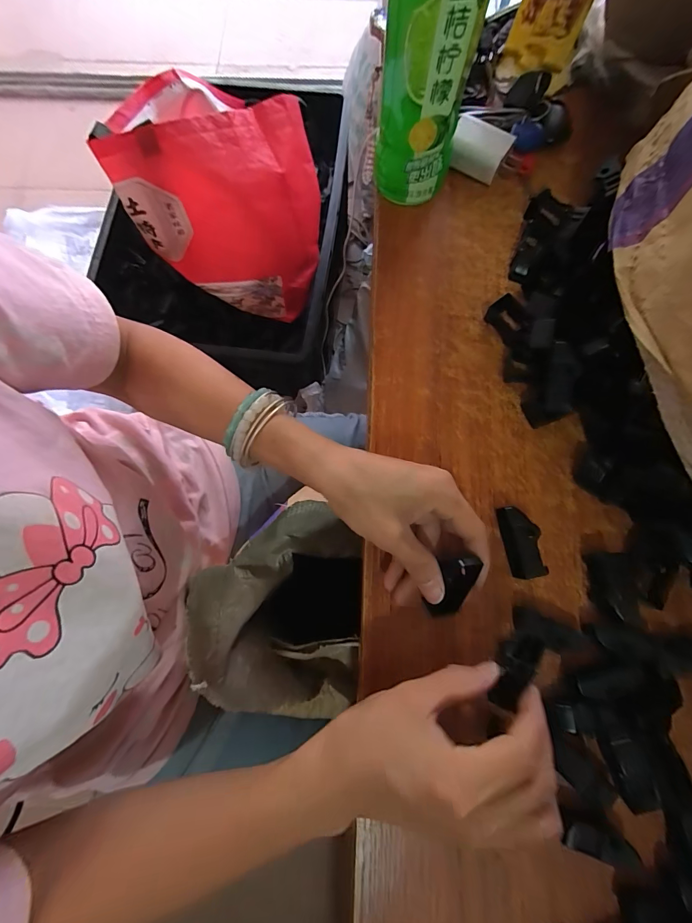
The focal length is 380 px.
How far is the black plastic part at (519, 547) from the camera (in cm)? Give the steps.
Edges: (513, 506), (532, 579)
True span ≈ 5.3 cm
Apparent span = √((532 − 513)² + (579 − 506)²) = 75 px
Depth = focal length × true span ÷ apparent span = 380 × 5.3 ÷ 75 = 26.9 cm
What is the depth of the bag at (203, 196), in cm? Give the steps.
Edges: (151, 77), (293, 320)
True span ≈ 42.7 cm
Apparent span = √((293 − 151)² + (320 − 77)²) = 281 px
Depth = focal length × true span ÷ apparent span = 380 × 42.7 ÷ 281 = 57.7 cm
